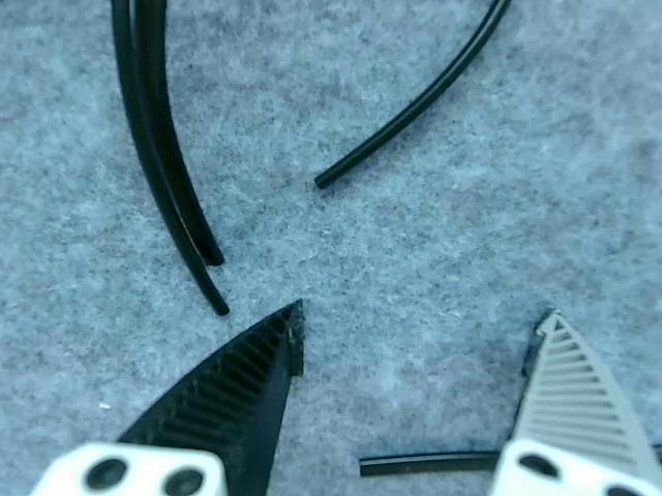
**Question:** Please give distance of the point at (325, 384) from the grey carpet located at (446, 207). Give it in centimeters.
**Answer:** roughly 5.6 centimeters

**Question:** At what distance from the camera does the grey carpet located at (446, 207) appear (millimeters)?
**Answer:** Roughly 110 millimeters.

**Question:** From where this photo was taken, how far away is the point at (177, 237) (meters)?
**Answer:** Estimated at 0.113 meters.

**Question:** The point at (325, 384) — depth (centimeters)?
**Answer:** Depth: 12.4 centimeters.

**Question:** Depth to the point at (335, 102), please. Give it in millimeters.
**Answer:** The point at (335, 102) sits about 109 millimeters away.

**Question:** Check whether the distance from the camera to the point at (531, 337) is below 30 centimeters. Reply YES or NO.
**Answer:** YES

